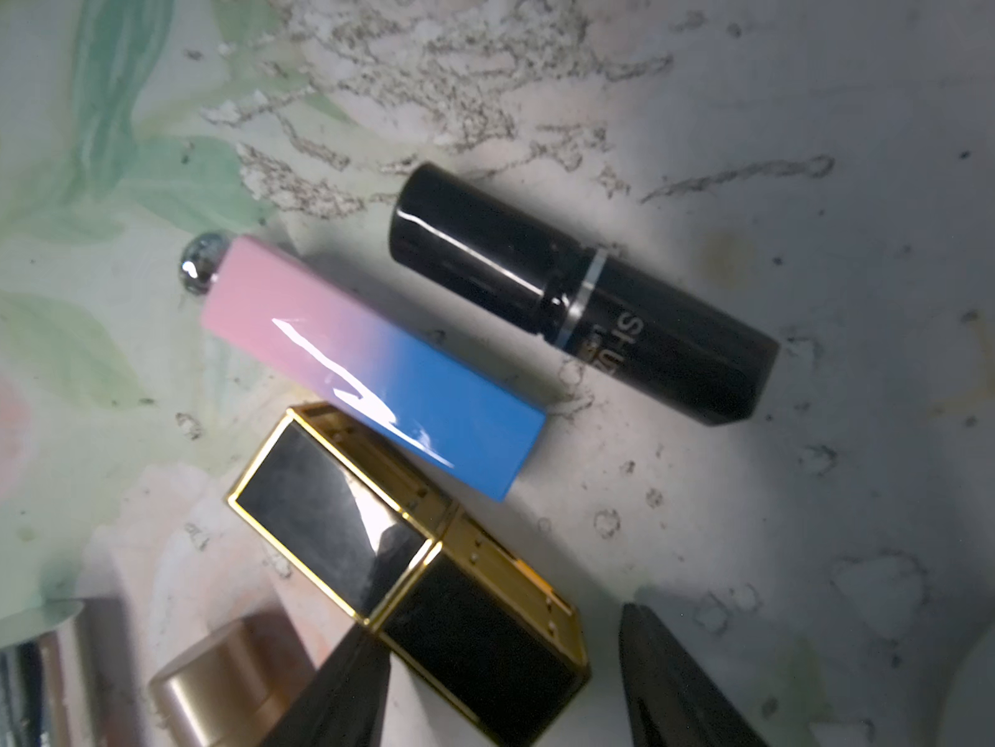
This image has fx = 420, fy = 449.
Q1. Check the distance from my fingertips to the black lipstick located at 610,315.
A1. roughly 68 millimeters

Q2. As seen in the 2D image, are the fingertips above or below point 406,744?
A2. above

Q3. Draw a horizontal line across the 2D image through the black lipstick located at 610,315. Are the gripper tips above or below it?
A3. below

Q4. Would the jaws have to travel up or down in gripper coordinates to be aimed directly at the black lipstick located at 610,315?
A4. up

